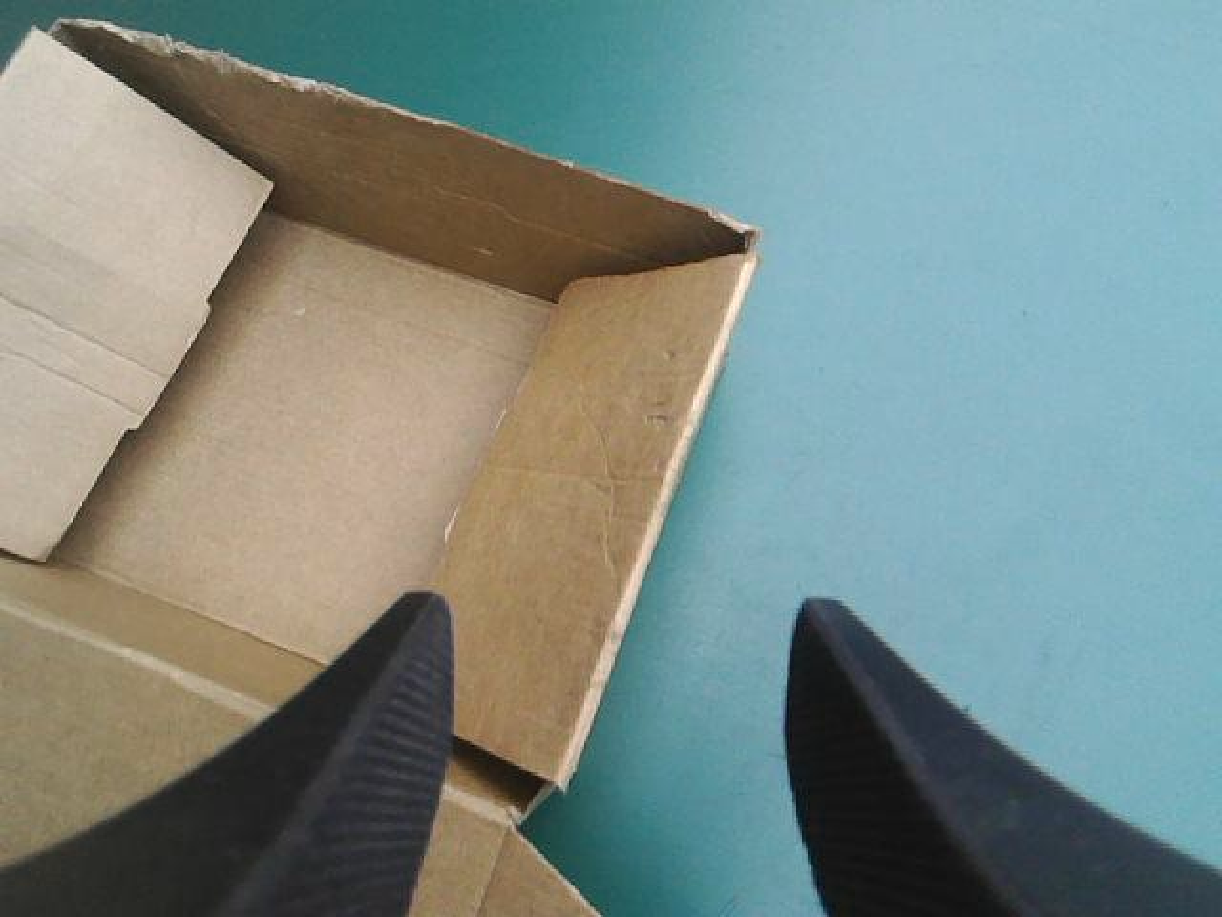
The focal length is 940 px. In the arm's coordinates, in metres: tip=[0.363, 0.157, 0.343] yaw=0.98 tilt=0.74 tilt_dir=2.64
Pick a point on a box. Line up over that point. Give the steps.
Box: at (384, 352)
Spot straight below the gripper: (658, 741)
Gap right in the picture ≈ -0.121 m
Gap up in the picture ≈ 0.159 m
Picture right, in the arm's axes = (cos(yaw), sin(yaw)) = (cos(0.98), sin(0.98)) = (0.557, 0.830)
Picture up, in the arm's axes = (-sin(yaw), cos(yaw)) = (-0.830, 0.557)
Move = gap right * picture right + gap up * picture up = -0.121 * (0.557, 0.830) + 0.159 * (-0.830, 0.557) = (-0.199, -0.012) m
New position = tip + move = (0.363, 0.157) + (-0.199, -0.012) = (0.164, 0.145) m
Length of the move = sqrt((-0.199)^2 + (-0.012)^2) = 0.199 m
Already lined up (within 0.02 m)? 0.199 >= 0.02, so no
